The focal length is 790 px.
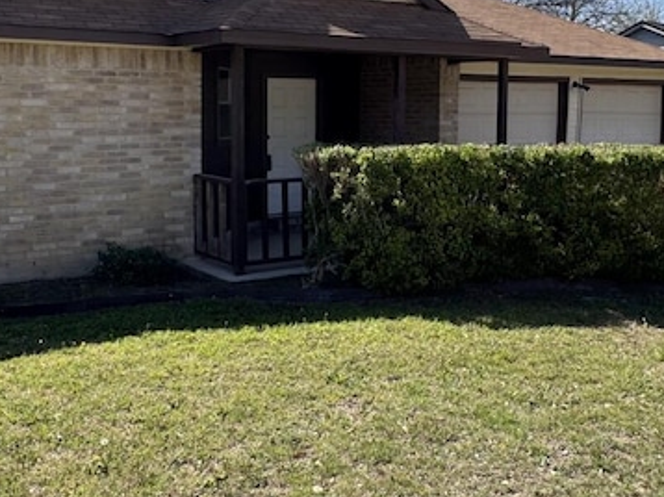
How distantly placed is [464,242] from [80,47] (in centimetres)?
451

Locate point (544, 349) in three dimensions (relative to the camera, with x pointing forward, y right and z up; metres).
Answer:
(6.07, 1.59, -0.75)

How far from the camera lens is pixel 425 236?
7543 mm

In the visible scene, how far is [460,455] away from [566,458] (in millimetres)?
540

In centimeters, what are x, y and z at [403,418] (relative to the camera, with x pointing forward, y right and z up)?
(471, 41, -97)

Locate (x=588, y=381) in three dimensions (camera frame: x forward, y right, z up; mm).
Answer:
(5402, 1706, -871)

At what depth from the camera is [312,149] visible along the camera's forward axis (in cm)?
813

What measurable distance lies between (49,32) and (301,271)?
3626 mm

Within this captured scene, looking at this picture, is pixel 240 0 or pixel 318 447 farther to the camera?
pixel 240 0

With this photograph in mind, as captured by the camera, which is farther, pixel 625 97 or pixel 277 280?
pixel 625 97

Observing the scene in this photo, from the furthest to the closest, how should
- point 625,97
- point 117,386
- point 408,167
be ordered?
point 625,97
point 408,167
point 117,386

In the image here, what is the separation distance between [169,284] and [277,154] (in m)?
3.37

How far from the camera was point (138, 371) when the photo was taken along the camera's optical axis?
5431 mm

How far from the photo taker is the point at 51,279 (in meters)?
8.46

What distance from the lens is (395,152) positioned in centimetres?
752

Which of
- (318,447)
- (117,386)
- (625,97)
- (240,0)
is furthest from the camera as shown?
(625,97)

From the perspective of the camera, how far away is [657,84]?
1381 cm

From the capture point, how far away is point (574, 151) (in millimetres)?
7990

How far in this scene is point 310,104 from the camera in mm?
11267

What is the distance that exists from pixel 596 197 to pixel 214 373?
14.9ft

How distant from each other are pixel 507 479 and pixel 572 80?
32.9 ft

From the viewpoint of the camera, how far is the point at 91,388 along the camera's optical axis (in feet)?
16.8

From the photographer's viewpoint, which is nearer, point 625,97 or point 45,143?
point 45,143
